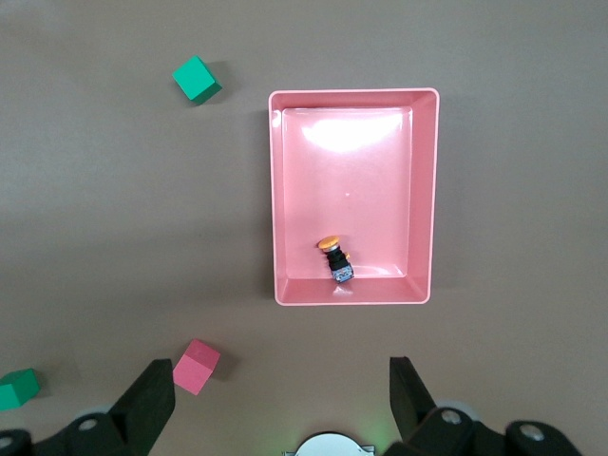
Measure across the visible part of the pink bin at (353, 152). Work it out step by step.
Real size ≈ 32.6 cm
Endpoints: (353, 90), (357, 304)
Size in the image = √((357 − 353)² + (304 − 90)²) = 214 px
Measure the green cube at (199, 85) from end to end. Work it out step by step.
Real size ≈ 6.2 cm
Endpoints: (184, 65), (209, 98)
Size in the image = √((209 − 184)² + (98 − 65)²) = 41 px
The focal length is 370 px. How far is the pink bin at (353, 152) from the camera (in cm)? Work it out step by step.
Distance from the camera = focal length × real size / size in the image = 370 × 32.6 / 214 = 56.4 cm
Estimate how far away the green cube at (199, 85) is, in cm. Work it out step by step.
Distance from the camera = focal length × real size / size in the image = 370 × 6.2 / 41 = 56.0 cm
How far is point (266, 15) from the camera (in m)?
0.586
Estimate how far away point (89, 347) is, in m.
0.712
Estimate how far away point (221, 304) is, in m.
0.688
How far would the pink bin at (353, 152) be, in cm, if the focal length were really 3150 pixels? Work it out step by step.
Distance from the camera = focal length × real size / size in the image = 3150 × 32.6 / 214 = 479.9 cm
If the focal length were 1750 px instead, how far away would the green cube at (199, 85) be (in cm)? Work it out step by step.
Distance from the camera = focal length × real size / size in the image = 1750 × 6.2 / 41 = 264.6 cm
